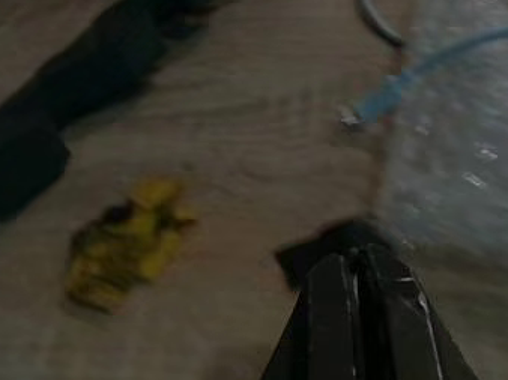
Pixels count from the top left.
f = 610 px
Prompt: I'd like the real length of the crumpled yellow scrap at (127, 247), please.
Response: around 45 millimetres

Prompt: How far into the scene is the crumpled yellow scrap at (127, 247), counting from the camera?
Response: around 178 millimetres

